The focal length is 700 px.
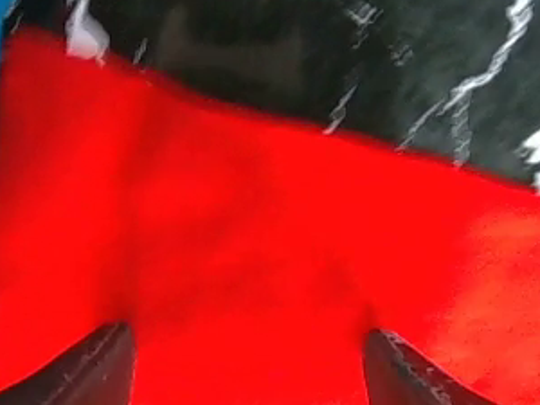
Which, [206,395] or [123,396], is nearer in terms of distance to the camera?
[123,396]

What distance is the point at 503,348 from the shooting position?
15.7 cm

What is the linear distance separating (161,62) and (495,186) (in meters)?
0.073

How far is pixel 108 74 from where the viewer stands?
0.137 m

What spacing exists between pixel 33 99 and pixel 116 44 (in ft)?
0.064

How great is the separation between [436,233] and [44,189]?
0.270 feet

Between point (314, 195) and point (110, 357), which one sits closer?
point (110, 357)

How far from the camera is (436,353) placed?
0.513 feet

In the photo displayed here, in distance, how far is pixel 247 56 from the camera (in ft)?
0.453

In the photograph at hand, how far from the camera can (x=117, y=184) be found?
0.466ft

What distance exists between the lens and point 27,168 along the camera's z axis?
0.140 meters

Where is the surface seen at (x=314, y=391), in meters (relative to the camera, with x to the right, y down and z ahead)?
(0.010, 0.043, 0.158)

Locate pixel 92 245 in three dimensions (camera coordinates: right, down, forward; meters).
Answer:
(-0.037, 0.009, 0.146)

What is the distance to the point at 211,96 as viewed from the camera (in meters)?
0.140

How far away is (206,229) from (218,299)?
0.64 inches

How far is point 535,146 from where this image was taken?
0.482 feet

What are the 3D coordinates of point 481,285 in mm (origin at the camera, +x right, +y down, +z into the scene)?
(46, 18, 154)

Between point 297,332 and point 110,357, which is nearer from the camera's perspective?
point 110,357

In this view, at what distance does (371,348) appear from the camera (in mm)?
144

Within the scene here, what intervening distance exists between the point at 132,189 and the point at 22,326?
4.0 centimetres

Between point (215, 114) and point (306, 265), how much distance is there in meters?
0.037
